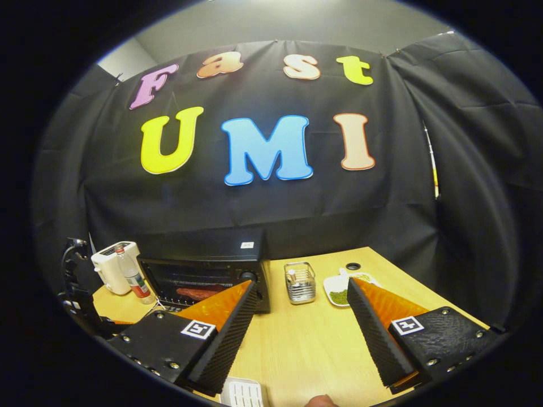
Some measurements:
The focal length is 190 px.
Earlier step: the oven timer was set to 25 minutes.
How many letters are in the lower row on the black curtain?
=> There are three letters in the lower row.
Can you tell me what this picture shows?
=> A two-fingered gripper faces a light wooden table with a black oven, a small metal container and a white dish, in front of a black curtain decorated with colorful letters.
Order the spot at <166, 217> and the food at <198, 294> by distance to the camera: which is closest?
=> food at <198, 294>
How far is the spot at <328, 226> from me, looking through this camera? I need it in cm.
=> 64.9
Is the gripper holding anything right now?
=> No, nothing
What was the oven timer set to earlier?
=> 25 minutes
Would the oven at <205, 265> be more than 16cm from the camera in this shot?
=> yes
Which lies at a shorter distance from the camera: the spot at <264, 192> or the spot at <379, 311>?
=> spot at <379, 311>
